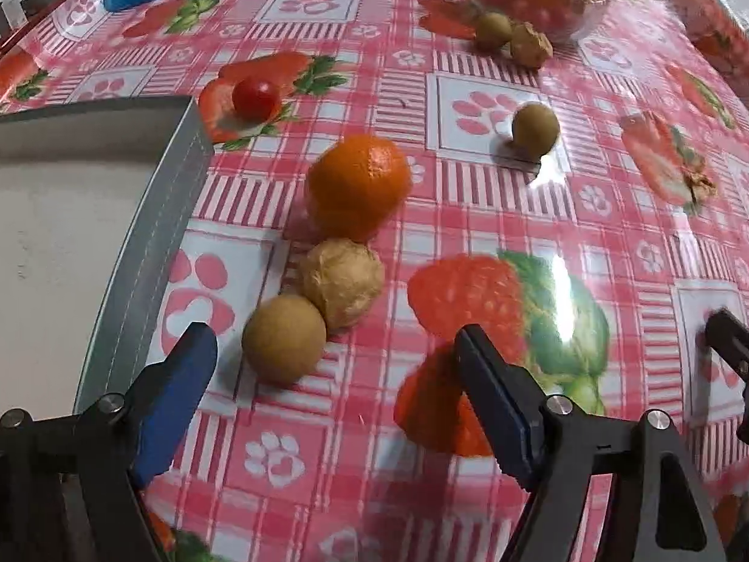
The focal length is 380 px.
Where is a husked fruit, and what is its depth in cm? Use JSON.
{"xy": [342, 290], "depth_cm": 11.0}
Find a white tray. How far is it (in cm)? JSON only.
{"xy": [25, 238], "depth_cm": 14.7}
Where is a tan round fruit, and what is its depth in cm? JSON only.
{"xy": [283, 338], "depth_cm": 10.1}
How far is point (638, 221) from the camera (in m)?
0.14
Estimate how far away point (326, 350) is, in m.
0.12
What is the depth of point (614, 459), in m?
0.05
